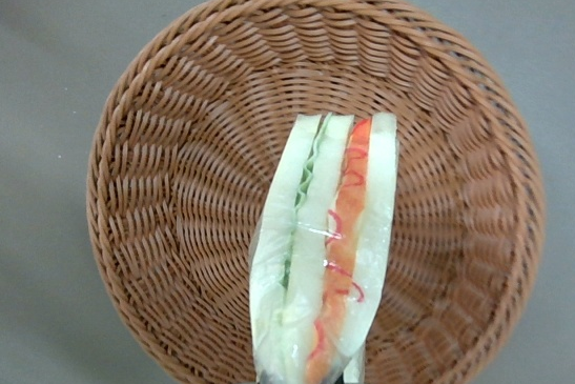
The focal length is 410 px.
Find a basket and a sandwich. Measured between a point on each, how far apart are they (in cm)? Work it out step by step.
Basket: pixel (169, 187), depth ≈ 30.6 cm
Sandwich: pixel (321, 273), depth ≈ 14.4 cm
Difference across the image ≈ 13.1 cm
Depth difference = 30.6 - 14.4 = 16.2 cm
Straight-line distance = √(difference across the image² + depth difference²) = √(13.1² + 16.2²) = 20.8 cm
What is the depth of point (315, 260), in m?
0.146
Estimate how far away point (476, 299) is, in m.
0.271
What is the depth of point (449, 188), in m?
0.280
